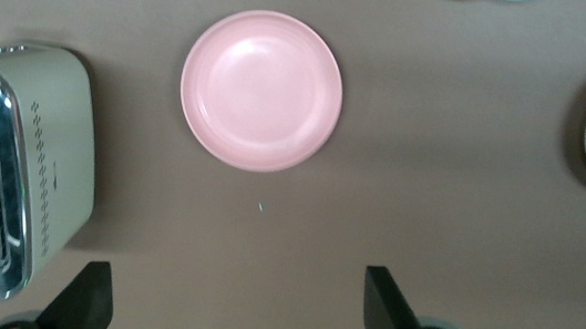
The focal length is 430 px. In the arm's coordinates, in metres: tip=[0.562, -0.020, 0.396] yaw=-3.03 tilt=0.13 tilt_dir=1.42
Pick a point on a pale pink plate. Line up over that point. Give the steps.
Pale pink plate: pixel (263, 90)
Where the gripper would land: (268, 109)
Error right in the image ≈ -0.006 m
Error up in the image ≈ 0.026 m
Image right, in the arm's axes = (cos(yaw), sin(yaw)) = (cos(-3.03), sin(-3.03)) = (-0.994, -0.111)
Image up, in the arm's axes = (-sin(yaw), cos(yaw)) = (0.111, -0.994)
Move = error right × image right + error up × image up = -0.006 × (-0.994, -0.111) + 0.026 × (0.111, -0.994) = (0.009, -0.025) m
New position = tip + move = (0.562, -0.020) + (0.009, -0.025) = (0.571, -0.045) m
Length of the move = √(0.009² + (-0.025)²) = 0.027 m
Lined up before the move (within 0.02 m)? 0.027 ≥ 0.02, so no
